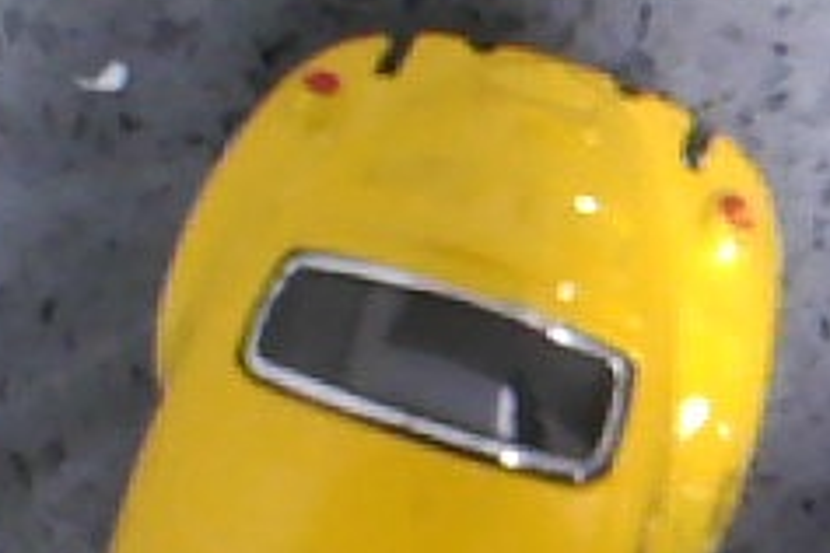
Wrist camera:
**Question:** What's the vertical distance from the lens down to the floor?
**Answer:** 14.4 cm.

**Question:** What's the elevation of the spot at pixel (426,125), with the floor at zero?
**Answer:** 2.0 cm.

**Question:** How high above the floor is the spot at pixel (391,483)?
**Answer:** 3.7 cm.

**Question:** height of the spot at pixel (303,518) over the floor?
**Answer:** 3.8 cm.

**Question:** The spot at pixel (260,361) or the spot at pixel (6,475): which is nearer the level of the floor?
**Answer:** The spot at pixel (6,475).

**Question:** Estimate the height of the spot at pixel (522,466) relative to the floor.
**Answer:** 3.5 cm.

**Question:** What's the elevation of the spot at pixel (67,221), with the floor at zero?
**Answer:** 0.0 cm.

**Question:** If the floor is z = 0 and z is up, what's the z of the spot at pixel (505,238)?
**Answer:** 2.7 cm.

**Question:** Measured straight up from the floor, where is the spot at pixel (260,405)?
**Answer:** 3.5 cm.

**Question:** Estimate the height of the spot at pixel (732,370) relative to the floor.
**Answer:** 2.1 cm.

